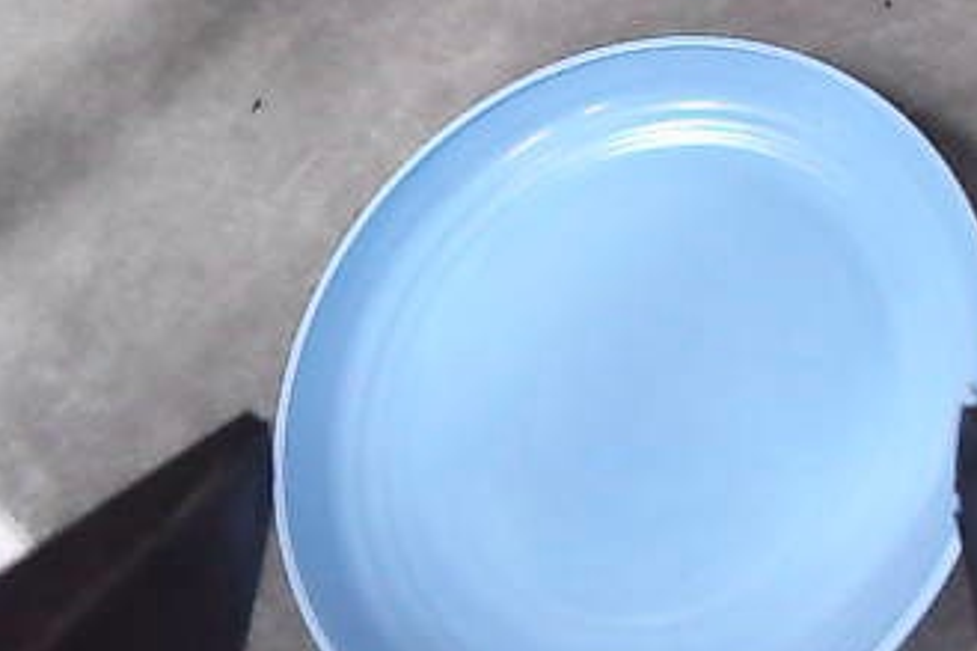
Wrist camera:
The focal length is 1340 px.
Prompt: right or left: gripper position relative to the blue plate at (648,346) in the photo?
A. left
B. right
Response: A

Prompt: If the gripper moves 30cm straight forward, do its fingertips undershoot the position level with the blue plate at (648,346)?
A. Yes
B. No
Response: B

